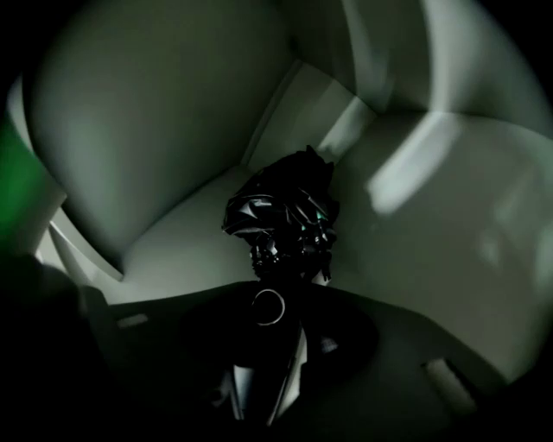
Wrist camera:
Looking at this photo, what's the depth of the black folded umbrella located at (x=281, y=216)? Tell me briefly. Maybe 100 millimetres.
Any idea how far the black folded umbrella located at (x=281, y=216) is from the spot at pixel (x=220, y=146)? Tell me briefly. Straight line: 175 millimetres.
depth from camera for the spot at pixel (x=377, y=219)
Tell me briefly. Close to 106 millimetres.
Estimate the distance from the camera to the spot at pixel (x=336, y=120). Answer in a sentence. The depth is 219 millimetres.
Need depth of the spot at pixel (x=262, y=128) from the camera. Tell me briefly. 259 millimetres from the camera.
If I'm looking through this camera, how far away is the spot at pixel (x=257, y=110)? Tell me briefly. 207 millimetres.
What's the range from the camera to the spot at pixel (x=200, y=279)? Tell me briefly. About 127 millimetres from the camera.
Give the depth of the spot at pixel (x=220, y=146) relative to the camera. Answer in a sentence. That's 188 millimetres.
